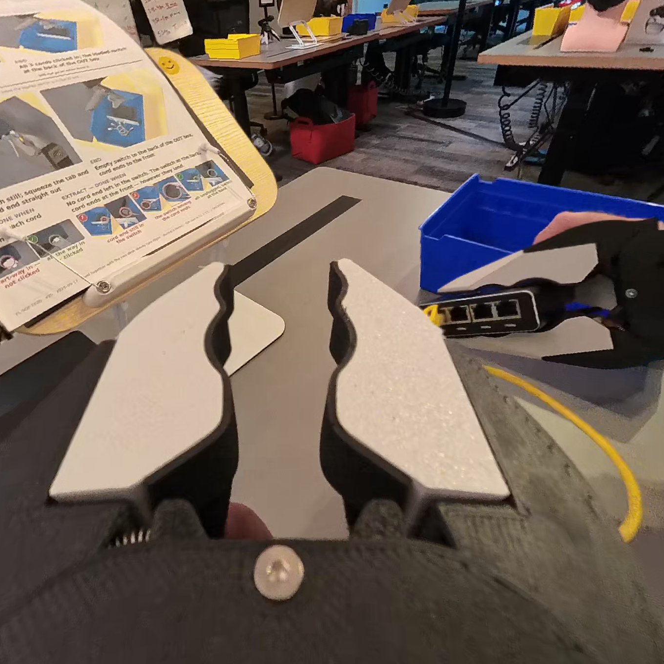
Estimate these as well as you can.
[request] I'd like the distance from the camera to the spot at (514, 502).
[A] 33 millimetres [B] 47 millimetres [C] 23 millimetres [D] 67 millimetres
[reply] D
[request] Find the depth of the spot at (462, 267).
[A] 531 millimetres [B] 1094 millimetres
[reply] A
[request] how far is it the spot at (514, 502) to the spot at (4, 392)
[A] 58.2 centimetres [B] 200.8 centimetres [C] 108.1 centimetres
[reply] A
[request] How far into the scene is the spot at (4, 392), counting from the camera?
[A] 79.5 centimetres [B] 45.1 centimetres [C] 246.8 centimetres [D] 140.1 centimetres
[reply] B
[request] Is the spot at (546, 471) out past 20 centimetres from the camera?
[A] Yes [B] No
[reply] B
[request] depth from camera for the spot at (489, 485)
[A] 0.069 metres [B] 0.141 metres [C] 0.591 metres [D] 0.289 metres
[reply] A
